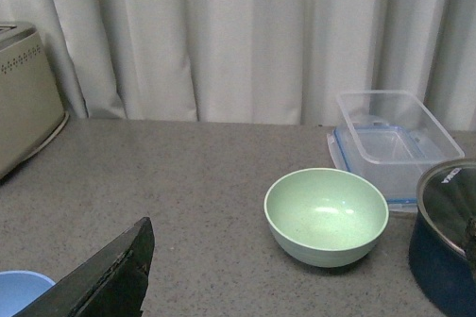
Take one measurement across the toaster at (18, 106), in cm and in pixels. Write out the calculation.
Physical size ~ 22.9 cm
Edges: (18, 23), (18, 164)
Apparent size = 164 - 23 = 141 px
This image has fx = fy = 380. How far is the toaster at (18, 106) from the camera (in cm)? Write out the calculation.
Depth = focal length * physical size / apparent size = 380 * 22.9 / 141 = 61.7 cm
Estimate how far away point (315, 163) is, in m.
0.589
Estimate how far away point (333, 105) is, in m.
0.678
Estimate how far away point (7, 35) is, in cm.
56.0
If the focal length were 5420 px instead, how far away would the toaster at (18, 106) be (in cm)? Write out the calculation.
Depth = focal length * physical size / apparent size = 5420 * 22.9 / 141 = 880.3 cm
